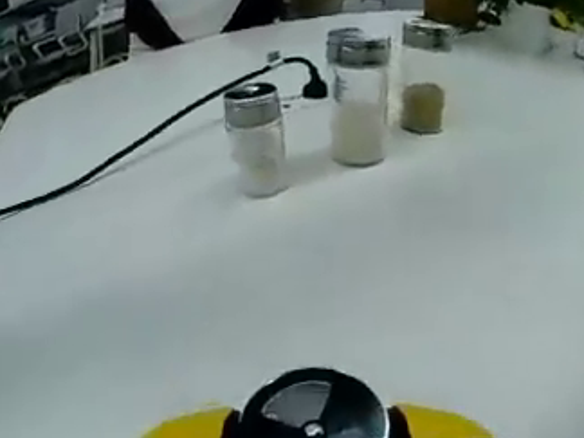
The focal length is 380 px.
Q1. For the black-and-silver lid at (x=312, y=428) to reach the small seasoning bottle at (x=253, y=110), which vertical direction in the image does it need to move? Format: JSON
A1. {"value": "up"}

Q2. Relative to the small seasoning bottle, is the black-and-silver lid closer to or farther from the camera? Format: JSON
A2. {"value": "closer"}

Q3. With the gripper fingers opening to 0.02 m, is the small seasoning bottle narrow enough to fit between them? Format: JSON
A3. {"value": false}

